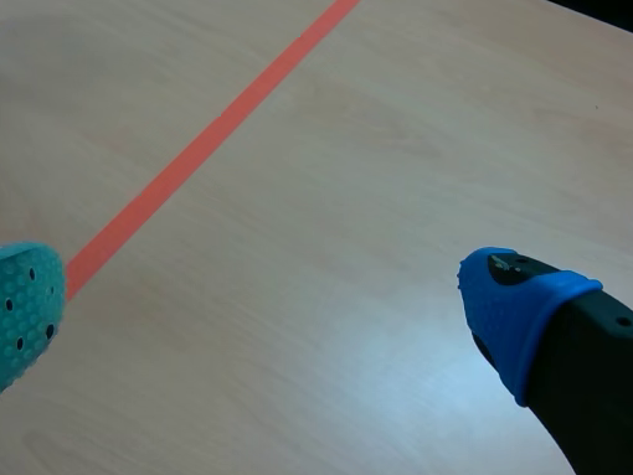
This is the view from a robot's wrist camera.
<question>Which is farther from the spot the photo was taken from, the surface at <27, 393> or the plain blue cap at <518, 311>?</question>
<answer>The surface at <27, 393>.</answer>
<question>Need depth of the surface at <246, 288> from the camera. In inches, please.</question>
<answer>13in.</answer>
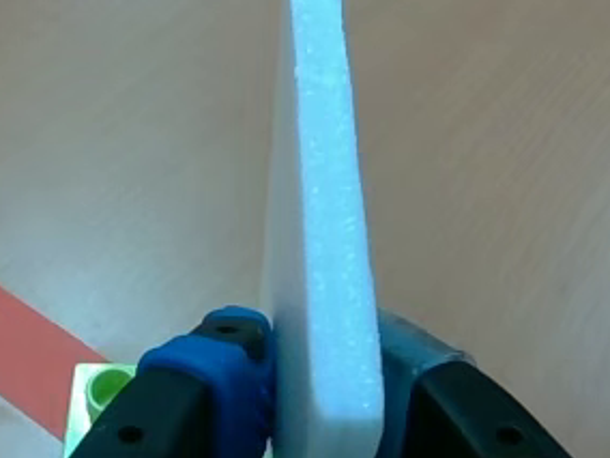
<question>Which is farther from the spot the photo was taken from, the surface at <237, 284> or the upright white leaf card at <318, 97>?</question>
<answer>The surface at <237, 284>.</answer>
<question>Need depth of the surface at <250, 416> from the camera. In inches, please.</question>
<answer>4in.</answer>
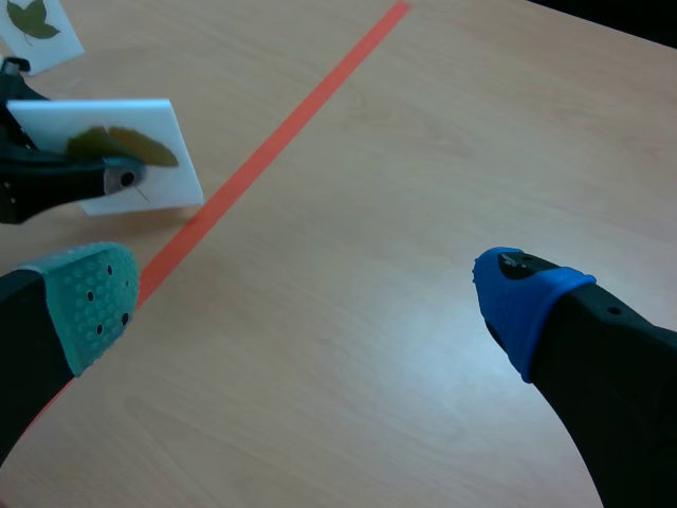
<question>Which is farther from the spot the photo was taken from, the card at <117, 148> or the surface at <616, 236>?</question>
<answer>The surface at <616, 236>.</answer>
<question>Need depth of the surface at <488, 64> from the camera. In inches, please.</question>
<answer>19in.</answer>
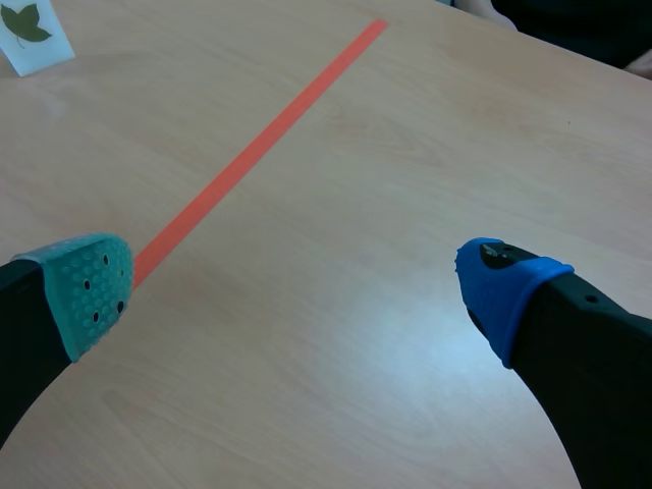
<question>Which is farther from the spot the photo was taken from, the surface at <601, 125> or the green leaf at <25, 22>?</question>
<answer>The surface at <601, 125>.</answer>
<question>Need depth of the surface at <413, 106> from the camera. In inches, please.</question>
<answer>18in.</answer>
